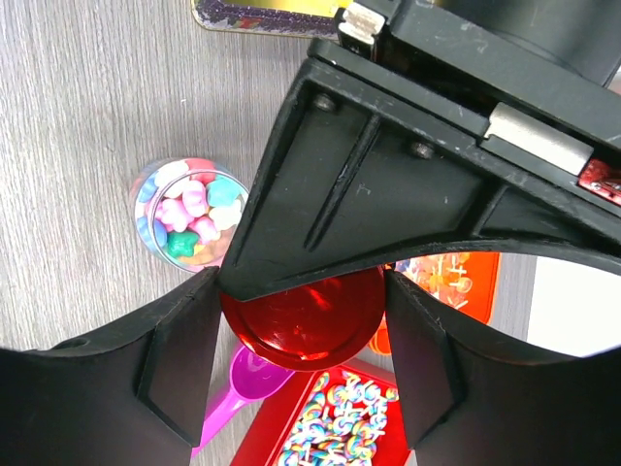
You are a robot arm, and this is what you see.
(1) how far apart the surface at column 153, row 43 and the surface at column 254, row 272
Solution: 261 mm.
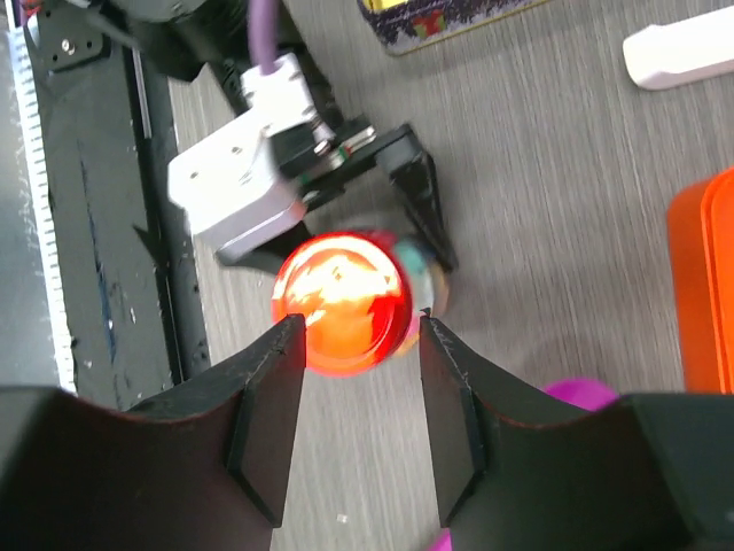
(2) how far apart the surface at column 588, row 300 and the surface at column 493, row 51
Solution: 177 mm.
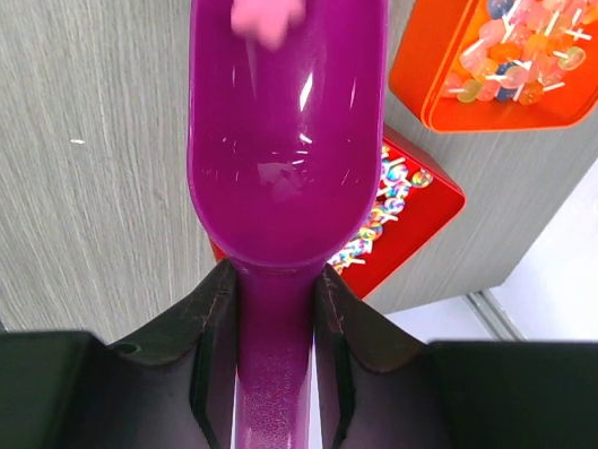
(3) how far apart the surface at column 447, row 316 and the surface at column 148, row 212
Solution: 569 mm.
